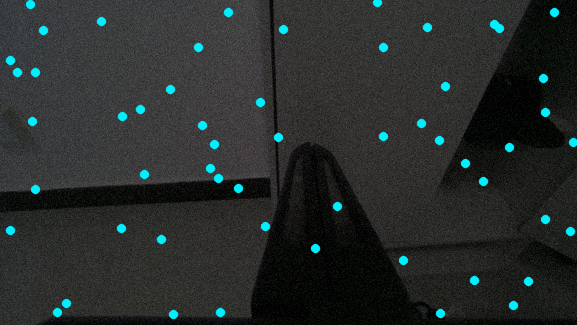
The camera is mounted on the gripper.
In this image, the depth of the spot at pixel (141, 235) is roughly 28.8 in.
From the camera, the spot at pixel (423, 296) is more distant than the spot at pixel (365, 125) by 10.8 in.
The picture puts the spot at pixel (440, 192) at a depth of 25.0 in.
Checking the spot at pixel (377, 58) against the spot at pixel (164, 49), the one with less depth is the spot at pixel (377, 58).
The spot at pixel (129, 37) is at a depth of 20.9 in.
